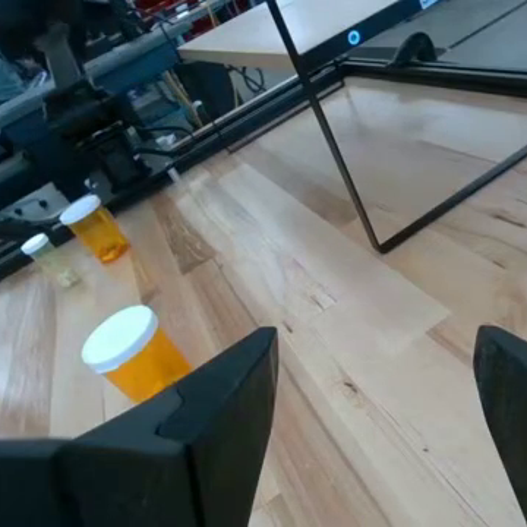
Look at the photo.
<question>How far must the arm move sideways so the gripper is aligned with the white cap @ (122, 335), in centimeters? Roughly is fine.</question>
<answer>13 centimeters left.</answer>
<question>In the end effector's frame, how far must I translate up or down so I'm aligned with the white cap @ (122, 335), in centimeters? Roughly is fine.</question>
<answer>8 centimeters down.</answer>
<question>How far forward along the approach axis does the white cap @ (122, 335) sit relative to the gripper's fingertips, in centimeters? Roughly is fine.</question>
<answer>14 centimeters.</answer>
